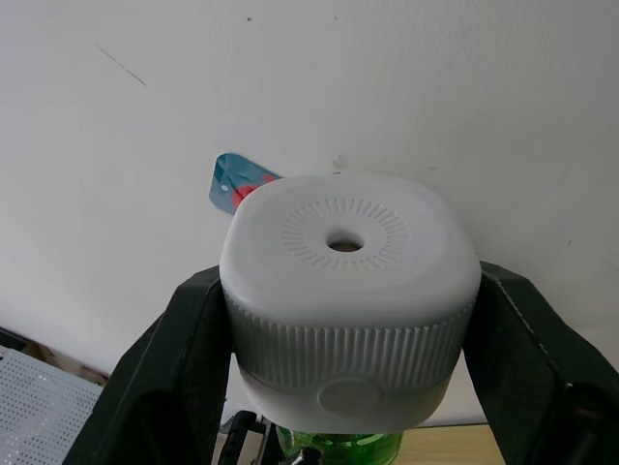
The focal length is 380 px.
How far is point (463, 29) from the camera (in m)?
0.124
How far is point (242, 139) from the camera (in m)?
0.182
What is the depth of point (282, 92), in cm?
15.8
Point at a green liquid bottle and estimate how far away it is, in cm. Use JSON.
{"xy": [342, 449], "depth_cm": 10.2}
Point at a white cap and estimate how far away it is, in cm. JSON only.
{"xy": [351, 275], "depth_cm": 7.3}
